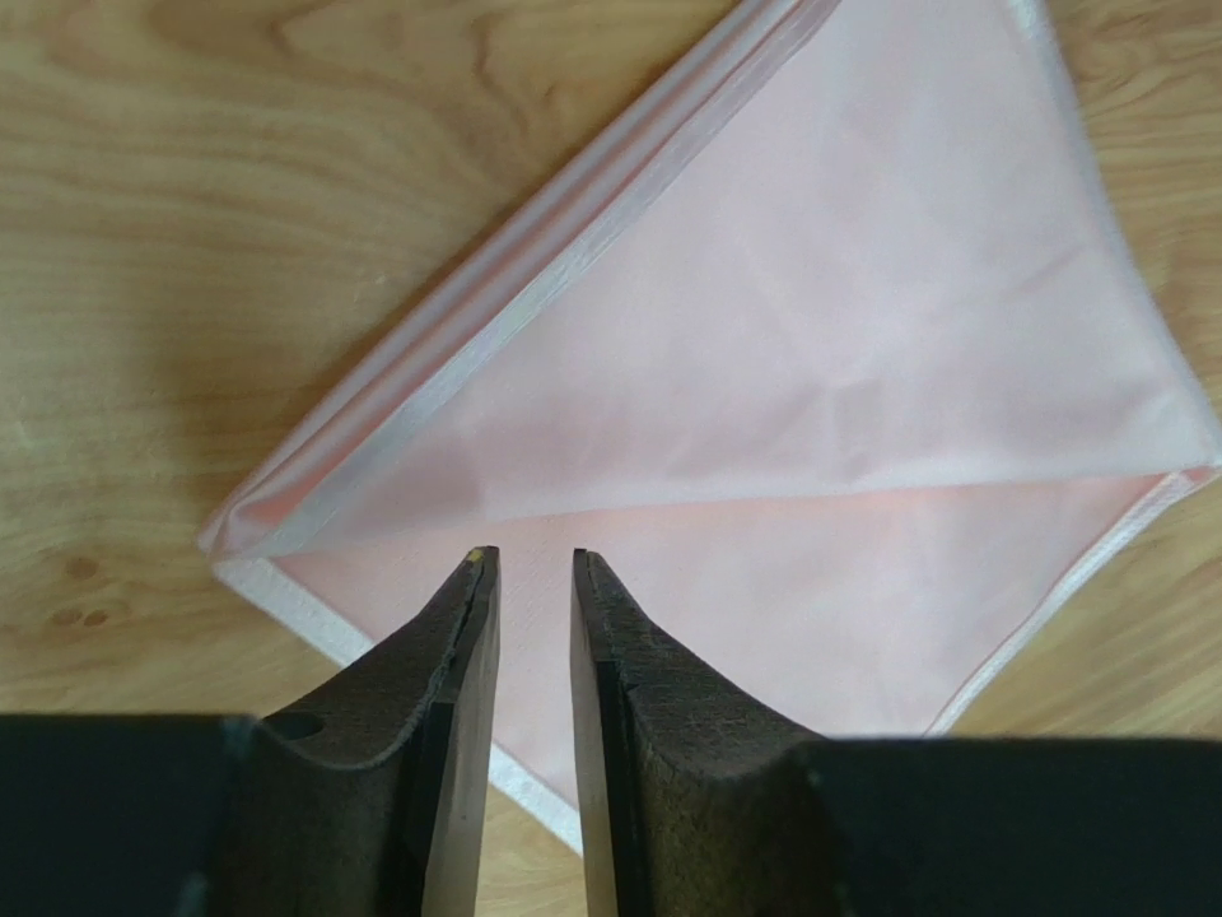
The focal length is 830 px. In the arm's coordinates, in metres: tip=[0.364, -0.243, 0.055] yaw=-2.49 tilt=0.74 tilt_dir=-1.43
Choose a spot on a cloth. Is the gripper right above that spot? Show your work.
Cloth: pixel (789, 371)
Going straight down, the gripper lands at: (448, 499)
Error right in the image ≈ 0.098 m
Error up in the image ≈ 0.026 m
Image right, in the arm's axes = (cos(yaw), sin(yaw)) = (cos(-2.49), sin(-2.49)) = (-0.795, -0.606)
Image up, in the arm's axes = (-sin(yaw), cos(yaw)) = (0.606, -0.795)
Move = error right × image right + error up × image up = 0.098 × (-0.795, -0.606) + 0.026 × (0.606, -0.795) = (-0.062, -0.080) m
Goal = tip + move = (0.364, -0.243) + (-0.062, -0.080) = (0.302, -0.323) m
Length of the move = √((-0.062)² + (-0.080)²) = 0.101 m
Lined up (within 0.02 m)? 0.101 ≥ 0.02, so no
